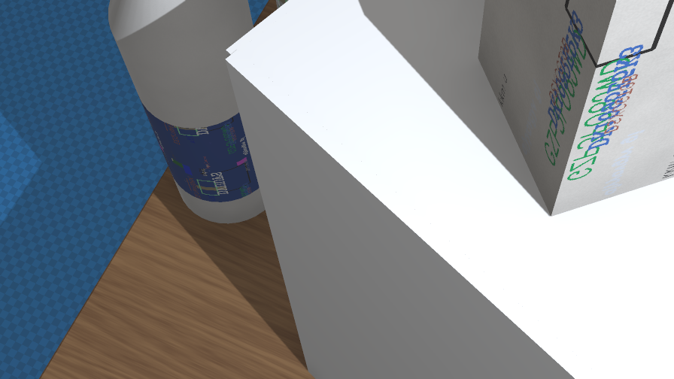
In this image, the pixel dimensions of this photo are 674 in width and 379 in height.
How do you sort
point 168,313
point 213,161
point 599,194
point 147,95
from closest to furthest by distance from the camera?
1. point 599,194
2. point 147,95
3. point 213,161
4. point 168,313

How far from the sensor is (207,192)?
80.3 cm

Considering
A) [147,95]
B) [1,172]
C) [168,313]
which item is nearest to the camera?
[147,95]

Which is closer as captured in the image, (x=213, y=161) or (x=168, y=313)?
(x=213, y=161)

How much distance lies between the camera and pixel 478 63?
0.410m

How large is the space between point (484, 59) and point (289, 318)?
17.70 inches

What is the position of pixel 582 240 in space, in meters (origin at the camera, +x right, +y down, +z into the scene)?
(0.087, 0.018, 0.375)

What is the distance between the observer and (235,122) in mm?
725

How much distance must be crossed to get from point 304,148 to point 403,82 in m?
0.047

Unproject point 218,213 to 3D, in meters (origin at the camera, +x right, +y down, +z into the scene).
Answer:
(-0.094, 0.019, 0.837)

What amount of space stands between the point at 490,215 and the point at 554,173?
3.3 cm

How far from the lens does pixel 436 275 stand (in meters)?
0.393

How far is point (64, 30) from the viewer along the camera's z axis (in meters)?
2.007

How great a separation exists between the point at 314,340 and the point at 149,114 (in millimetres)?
193

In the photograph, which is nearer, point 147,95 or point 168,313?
point 147,95

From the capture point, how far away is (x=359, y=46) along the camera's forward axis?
1.367 ft

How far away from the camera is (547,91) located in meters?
0.340

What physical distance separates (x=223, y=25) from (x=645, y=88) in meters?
0.376

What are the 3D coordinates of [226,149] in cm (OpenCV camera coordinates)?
(-7.8, -2.8, 74.8)

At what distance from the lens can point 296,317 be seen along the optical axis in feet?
2.231

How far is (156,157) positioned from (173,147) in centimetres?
114.0

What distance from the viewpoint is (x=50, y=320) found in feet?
5.731
